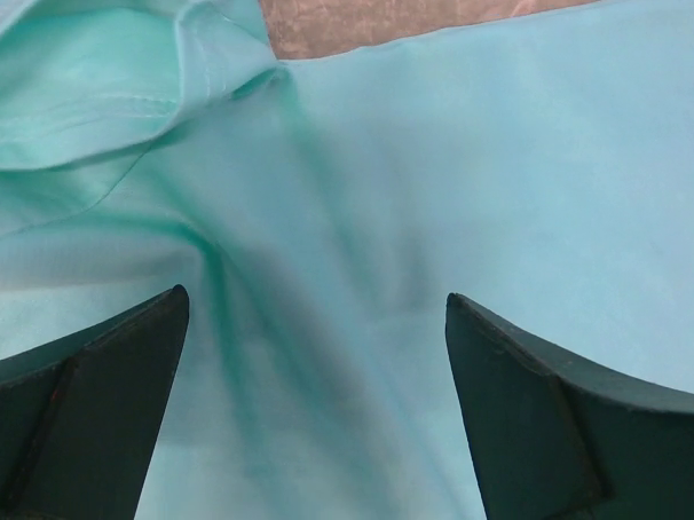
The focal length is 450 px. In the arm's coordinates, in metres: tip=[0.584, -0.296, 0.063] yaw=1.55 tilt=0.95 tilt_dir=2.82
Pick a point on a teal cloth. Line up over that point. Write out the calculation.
Teal cloth: pixel (506, 164)
Spot straight below the gripper: (284, 291)
Error right in the picture ≈ 0.111 m
Error up in the picture ≈ 0.060 m
Picture right, in the arm's axes = (cos(yaw), sin(yaw)) = (cos(1.55), sin(1.55)) = (0.021, 1.000)
Picture up, in the arm's axes = (-sin(yaw), cos(yaw)) = (-1.000, 0.021)
Move = error right * picture right + error up * picture up = 0.111 * (0.021, 1.000) + 0.060 * (-1.000, 0.021) = (-0.058, 0.112) m
New position = tip + move = (0.584, -0.296) + (-0.058, 0.112) = (0.526, -0.184) m
Distance to move = sqrt((-0.058)^2 + 0.112^2) = 0.126 m
Already lined up (within 0.02 m)? 0.126 >= 0.02, so no
